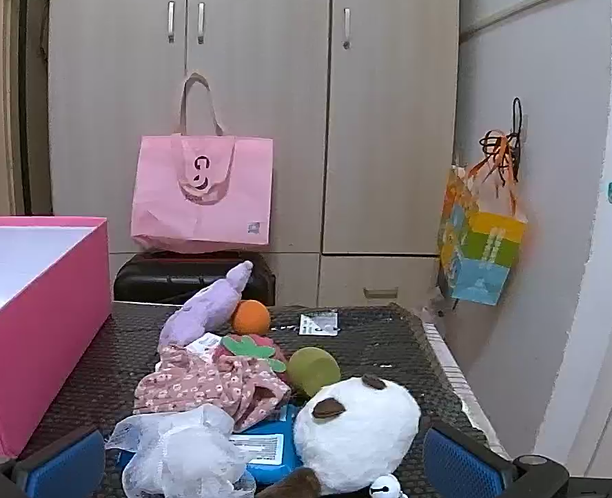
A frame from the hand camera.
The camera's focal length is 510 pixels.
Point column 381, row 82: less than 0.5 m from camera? No
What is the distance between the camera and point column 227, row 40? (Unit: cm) 117.8 cm
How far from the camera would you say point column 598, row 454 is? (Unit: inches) 32.8 in
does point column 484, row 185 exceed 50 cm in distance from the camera Yes
